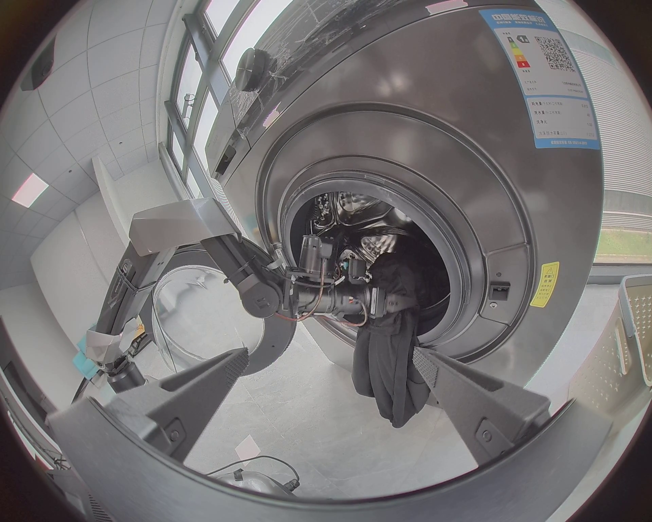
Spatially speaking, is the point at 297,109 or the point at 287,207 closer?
the point at 297,109

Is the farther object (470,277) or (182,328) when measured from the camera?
(182,328)

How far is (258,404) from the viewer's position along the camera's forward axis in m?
0.58

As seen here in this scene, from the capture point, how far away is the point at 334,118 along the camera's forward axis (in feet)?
0.47

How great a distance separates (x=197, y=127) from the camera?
1503 mm

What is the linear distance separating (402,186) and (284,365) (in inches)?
33.29

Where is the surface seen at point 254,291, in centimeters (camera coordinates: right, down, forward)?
(-9.5, 4.1, 22.3)

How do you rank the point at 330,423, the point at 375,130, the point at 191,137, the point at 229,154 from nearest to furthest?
the point at 375,130 → the point at 229,154 → the point at 330,423 → the point at 191,137

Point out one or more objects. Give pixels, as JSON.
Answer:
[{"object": "garment", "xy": [387, 366]}]

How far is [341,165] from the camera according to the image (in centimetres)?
17.7

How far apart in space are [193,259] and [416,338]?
465mm

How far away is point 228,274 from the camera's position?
21.5cm

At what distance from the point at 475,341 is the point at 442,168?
0.23 meters

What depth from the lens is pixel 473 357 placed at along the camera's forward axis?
0.20 meters

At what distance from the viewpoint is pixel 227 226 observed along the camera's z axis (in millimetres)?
213

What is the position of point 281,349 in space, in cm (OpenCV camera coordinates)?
(-12.4, 24.2, 44.5)

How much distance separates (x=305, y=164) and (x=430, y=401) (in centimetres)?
61.7

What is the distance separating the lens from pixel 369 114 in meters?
0.12
